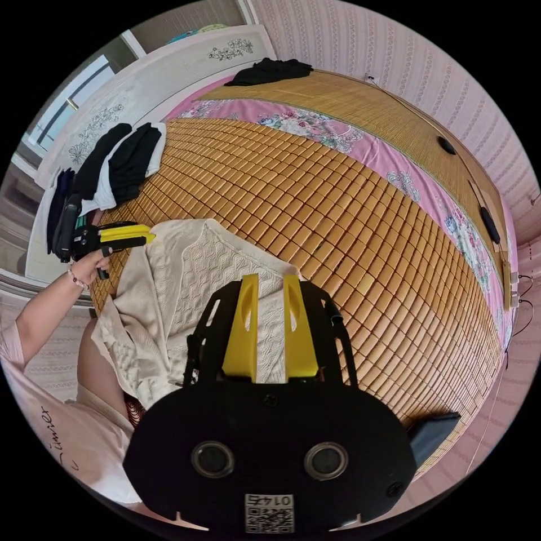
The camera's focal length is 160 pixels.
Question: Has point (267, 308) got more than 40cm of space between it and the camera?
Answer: No

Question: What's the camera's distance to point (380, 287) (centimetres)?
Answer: 24.0cm

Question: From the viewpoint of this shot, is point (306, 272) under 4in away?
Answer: No

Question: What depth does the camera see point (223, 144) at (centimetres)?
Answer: 35.5cm

